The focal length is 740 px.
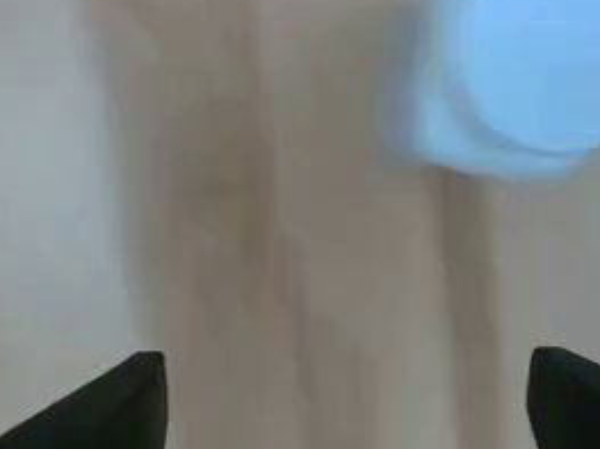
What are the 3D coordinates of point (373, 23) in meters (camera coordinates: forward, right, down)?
(0.219, 0.021, -0.058)

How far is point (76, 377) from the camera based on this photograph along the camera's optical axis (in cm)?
22.4

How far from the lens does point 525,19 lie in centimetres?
13.4

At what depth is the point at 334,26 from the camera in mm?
218

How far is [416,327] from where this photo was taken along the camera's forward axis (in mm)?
230

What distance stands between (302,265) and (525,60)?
107mm

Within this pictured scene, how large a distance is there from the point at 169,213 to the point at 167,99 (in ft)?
0.110

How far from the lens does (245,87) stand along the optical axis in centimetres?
21.9

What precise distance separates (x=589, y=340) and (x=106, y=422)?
19.2 centimetres

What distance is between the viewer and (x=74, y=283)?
0.727 ft

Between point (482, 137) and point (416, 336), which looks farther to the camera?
point (416, 336)

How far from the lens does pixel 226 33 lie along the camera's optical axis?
0.710 ft

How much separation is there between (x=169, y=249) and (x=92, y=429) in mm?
148

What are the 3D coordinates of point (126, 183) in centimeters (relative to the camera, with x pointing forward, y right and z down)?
(21.9, -5.2, -1.2)

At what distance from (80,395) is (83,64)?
0.149 m

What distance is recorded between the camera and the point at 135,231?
22.1 cm

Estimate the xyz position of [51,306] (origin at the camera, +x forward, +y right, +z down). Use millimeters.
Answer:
(222, -76, 25)

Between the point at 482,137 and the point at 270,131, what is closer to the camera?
the point at 482,137

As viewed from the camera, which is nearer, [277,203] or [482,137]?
[482,137]

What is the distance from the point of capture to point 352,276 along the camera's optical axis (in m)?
0.227
